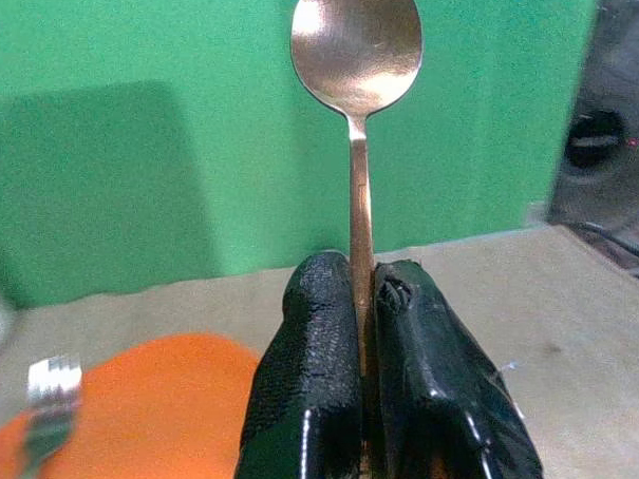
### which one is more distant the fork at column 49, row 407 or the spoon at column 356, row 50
the fork

